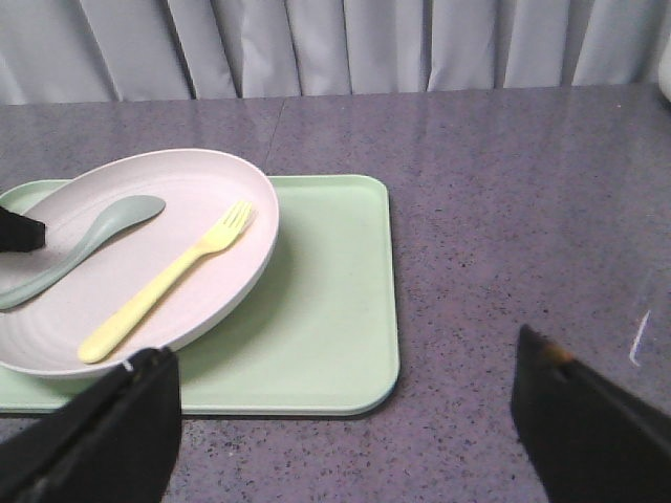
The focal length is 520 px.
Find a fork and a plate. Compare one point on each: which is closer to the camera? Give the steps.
Fork: at (99, 345), depth ≈ 35.3 cm
Plate: at (199, 182), depth ≈ 47.4 cm
Compare the depths: 35.3 < 47.4
Closer to the camera: fork
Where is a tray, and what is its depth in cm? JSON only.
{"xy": [308, 346], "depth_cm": 34.8}
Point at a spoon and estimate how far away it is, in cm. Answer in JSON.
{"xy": [131, 210], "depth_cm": 46.5}
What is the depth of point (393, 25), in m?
0.654
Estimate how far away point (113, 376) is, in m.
0.097
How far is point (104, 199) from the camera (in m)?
0.461
